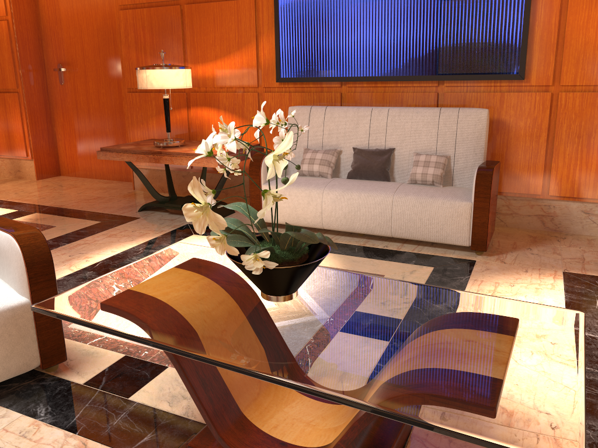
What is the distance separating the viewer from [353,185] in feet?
12.5

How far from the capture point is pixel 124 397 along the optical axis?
1.99 metres

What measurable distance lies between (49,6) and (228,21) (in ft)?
8.86

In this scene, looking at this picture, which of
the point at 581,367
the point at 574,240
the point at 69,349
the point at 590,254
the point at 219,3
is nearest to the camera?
the point at 581,367

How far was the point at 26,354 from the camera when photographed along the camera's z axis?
205cm

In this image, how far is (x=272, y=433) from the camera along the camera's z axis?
162 centimetres

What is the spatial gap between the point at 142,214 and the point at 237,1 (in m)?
2.07

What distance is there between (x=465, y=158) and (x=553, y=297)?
4.16 ft

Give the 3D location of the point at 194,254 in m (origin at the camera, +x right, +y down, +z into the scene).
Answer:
(-0.42, 0.21, 2.09)

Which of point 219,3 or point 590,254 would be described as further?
point 219,3

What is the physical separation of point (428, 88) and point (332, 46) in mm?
858

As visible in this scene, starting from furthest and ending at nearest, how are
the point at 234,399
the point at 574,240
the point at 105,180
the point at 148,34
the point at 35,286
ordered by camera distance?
the point at 105,180, the point at 148,34, the point at 574,240, the point at 35,286, the point at 234,399

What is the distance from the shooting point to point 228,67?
4.75 meters

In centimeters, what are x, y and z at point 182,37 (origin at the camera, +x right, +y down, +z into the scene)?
(-110, -158, 490)

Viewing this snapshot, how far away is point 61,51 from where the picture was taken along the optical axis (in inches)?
239

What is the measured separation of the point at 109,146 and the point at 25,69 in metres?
2.35

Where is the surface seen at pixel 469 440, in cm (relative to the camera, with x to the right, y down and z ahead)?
(34, 47, 102)

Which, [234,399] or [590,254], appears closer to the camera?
[234,399]

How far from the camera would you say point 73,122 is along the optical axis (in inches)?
246

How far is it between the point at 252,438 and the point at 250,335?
1.28 feet

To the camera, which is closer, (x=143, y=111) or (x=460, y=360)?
(x=460, y=360)

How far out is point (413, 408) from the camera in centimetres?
111

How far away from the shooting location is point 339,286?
1759 mm
